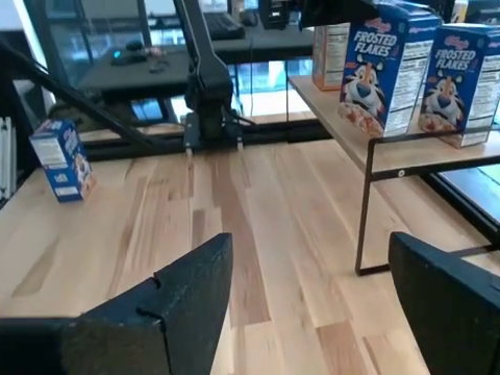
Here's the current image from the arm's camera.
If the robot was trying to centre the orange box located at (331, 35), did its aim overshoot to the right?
No.
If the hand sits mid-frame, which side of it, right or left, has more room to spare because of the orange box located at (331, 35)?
Left.
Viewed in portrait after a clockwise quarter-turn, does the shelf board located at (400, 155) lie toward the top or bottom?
Bottom.
